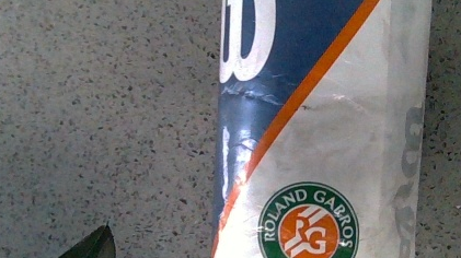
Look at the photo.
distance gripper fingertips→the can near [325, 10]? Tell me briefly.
About 64 millimetres.
